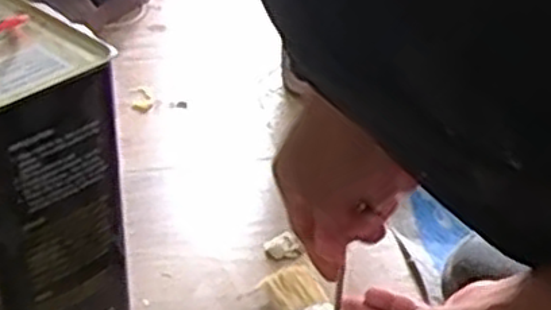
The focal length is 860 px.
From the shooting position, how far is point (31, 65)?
42.6 cm

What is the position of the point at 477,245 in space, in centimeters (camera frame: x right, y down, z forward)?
(13.9, 6.4, 61.1)

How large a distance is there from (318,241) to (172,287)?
165mm

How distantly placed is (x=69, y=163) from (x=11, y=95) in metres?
0.050

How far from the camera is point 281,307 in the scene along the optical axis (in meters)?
0.620

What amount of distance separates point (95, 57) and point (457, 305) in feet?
0.776

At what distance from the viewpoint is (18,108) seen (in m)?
0.395

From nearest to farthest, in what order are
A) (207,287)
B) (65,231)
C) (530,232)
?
(530,232) → (65,231) → (207,287)

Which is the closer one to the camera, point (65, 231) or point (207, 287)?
point (65, 231)

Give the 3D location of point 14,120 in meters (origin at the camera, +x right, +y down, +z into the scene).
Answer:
(-0.122, -0.016, 0.396)

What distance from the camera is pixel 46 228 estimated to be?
0.438 meters

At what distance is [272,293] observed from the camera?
0.627 metres

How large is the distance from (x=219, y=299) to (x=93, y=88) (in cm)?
25.4

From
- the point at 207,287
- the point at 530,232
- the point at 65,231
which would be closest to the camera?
the point at 530,232

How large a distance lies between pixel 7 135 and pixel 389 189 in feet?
0.716

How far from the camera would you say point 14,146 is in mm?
399

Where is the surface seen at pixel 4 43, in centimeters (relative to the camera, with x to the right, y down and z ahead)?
(-14.0, -5.8, 44.0)

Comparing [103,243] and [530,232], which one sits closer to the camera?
[530,232]

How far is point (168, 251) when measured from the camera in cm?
67.5

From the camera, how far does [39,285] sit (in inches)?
17.82

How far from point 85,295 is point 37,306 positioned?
0.033m

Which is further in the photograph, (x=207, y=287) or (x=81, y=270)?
(x=207, y=287)

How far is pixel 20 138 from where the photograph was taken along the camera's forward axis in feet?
1.314
